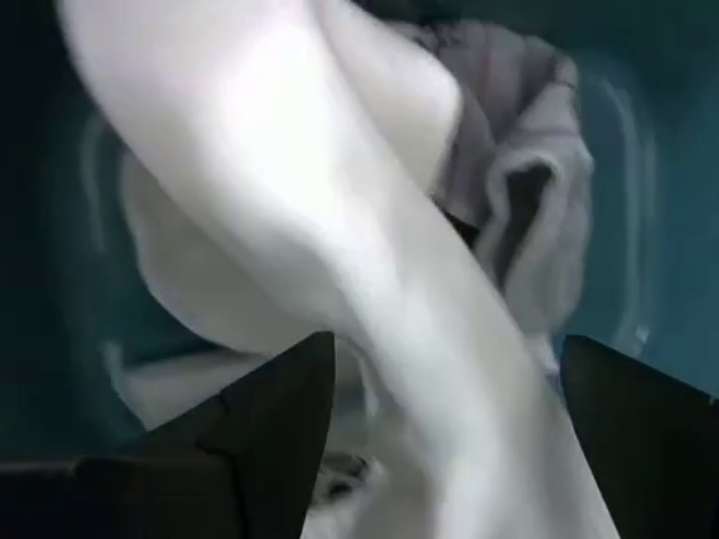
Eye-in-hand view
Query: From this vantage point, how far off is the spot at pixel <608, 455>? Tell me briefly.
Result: From the lens, the spot at pixel <608, 455> is about 0.079 m away.
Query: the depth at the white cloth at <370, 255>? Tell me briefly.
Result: From where the picture was taken, the white cloth at <370, 255> is about 0.100 m away.
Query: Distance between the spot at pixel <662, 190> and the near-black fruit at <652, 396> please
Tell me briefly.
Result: I can't see the near-black fruit here.
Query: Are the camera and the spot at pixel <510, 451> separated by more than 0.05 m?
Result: yes
